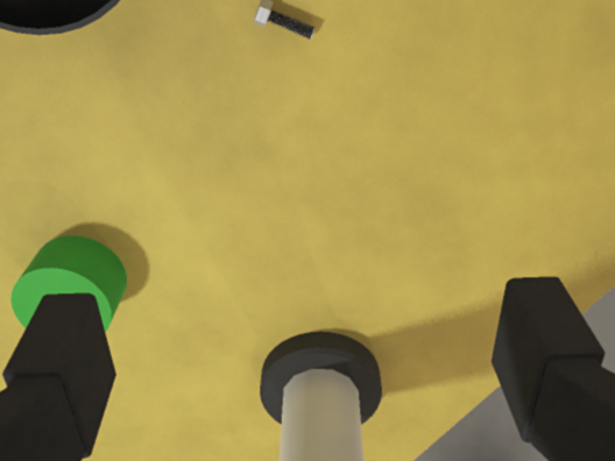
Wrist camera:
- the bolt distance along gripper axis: 247 mm
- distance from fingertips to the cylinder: 300 mm
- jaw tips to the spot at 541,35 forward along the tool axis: 250 mm
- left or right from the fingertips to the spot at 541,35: Right
